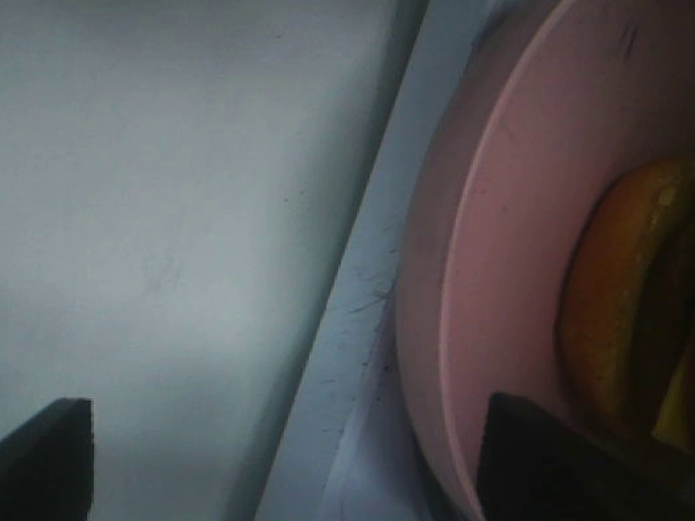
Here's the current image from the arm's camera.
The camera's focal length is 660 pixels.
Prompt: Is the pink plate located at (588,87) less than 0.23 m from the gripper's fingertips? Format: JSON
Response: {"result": true}

